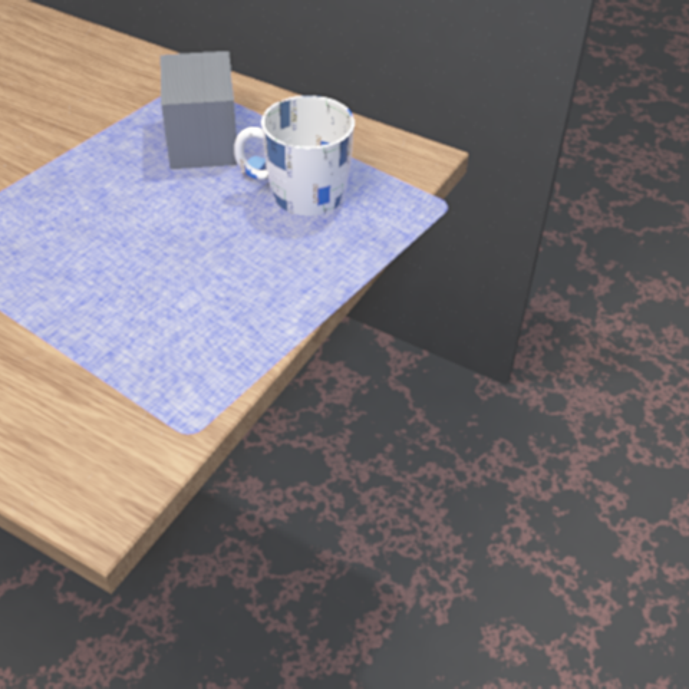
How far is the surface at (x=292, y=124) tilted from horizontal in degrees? 87
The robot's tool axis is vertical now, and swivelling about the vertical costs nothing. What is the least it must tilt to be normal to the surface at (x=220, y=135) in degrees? 90
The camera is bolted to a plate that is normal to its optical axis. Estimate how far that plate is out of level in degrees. 43
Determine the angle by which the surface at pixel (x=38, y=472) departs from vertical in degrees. 90
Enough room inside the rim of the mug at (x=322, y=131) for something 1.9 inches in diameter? Yes
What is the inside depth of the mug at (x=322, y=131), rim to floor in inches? 3.2
